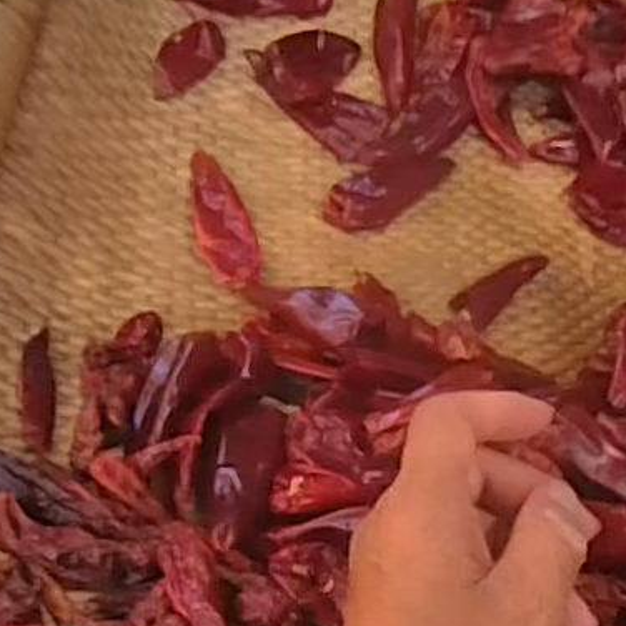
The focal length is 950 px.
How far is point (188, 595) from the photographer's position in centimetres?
32.4

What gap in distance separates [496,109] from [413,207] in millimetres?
87

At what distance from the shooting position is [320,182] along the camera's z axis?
1.789 ft

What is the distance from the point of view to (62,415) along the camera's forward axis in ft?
1.316

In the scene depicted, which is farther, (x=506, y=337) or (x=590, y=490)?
(x=506, y=337)

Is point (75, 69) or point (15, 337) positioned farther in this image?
point (75, 69)

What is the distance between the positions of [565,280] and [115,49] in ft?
0.918

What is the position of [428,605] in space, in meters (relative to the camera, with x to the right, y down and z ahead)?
(0.031, 0.078, 0.253)

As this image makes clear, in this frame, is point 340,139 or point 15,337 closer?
point 15,337

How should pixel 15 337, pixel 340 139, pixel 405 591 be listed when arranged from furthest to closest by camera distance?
pixel 340 139
pixel 15 337
pixel 405 591

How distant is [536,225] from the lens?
1.768 ft

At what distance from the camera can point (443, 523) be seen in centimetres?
26.6

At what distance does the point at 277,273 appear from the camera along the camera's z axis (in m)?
0.495

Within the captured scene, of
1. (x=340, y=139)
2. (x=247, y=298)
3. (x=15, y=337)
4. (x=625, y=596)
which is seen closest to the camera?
(x=625, y=596)

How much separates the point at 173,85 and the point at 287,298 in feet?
0.618

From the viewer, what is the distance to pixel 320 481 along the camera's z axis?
35.6 centimetres

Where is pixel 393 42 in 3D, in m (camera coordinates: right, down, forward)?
(0.048, -0.163, 0.595)

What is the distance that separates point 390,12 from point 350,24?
0.093 ft

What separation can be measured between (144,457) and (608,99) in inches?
14.08

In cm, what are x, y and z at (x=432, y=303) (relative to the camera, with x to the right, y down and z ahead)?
(6.0, -0.4, 49.4)

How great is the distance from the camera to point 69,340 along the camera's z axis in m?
0.430

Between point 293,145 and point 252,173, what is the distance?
0.111 ft

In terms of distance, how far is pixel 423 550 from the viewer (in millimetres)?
261
